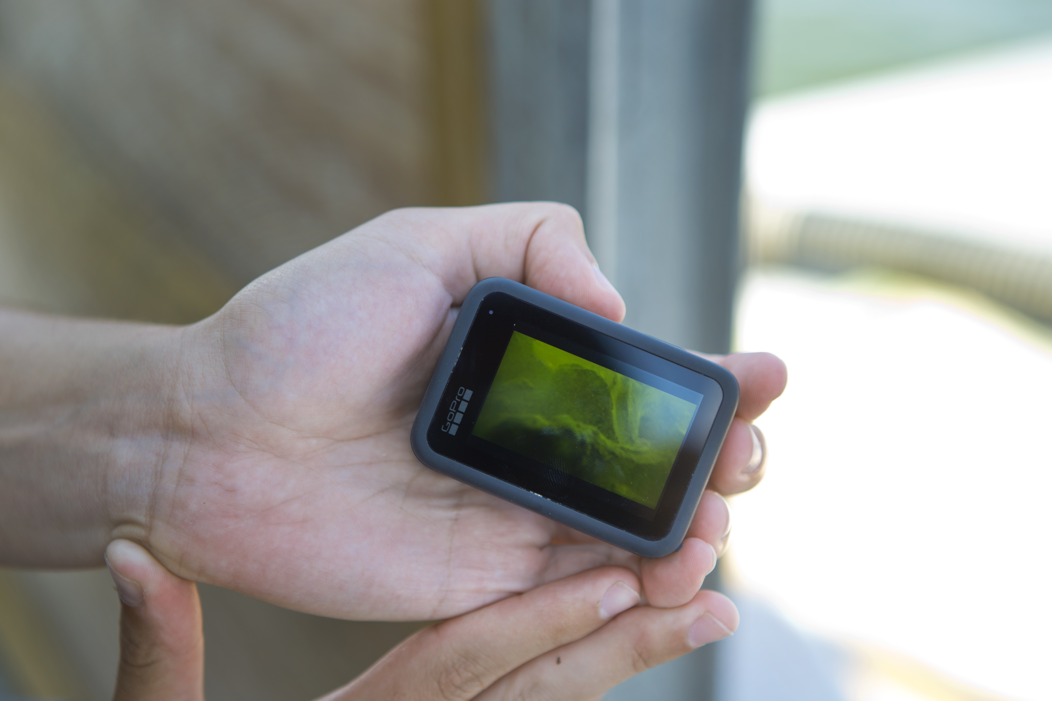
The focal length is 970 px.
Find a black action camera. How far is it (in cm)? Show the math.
Position in the image: (573, 416)
Endpoints: (441, 359), (709, 473)
Size in the image = √((709 - 441)² + (473 - 359)²) = 291 px
True size ≈ 6.1 cm
Distance from the camera = focal length · true size / size in the image = 970 · 6.1 / 291 = 20.3 cm
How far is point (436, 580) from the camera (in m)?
0.208
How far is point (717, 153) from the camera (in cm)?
26.6
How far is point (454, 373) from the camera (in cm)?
20.4
